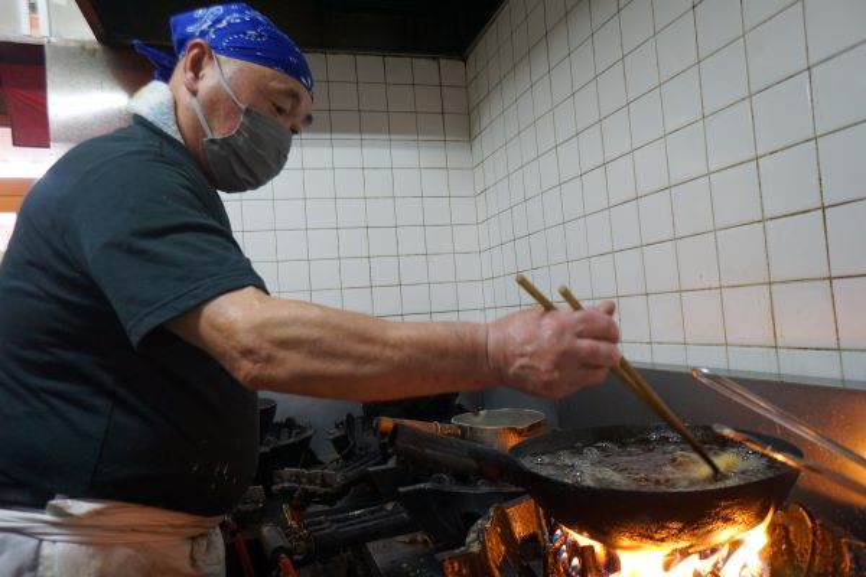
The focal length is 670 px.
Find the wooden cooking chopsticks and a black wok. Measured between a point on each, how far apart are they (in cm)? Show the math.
Wooden cooking chopsticks: at (630, 377), depth ~ 72.3 cm
Black wok: at (615, 504), depth ~ 68.8 cm
Offset in the image plane ~ 12.9 cm
Depth offset = 72.3 - 68.8 = 3.5 cm
Straight-line distance = sqrt(offset in the image plane**2 + depth offset**2) = sqrt(12.9**2 + 3.5**2) = 13.4 cm
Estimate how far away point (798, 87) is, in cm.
89.8
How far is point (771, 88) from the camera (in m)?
0.937
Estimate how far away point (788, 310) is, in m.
0.939
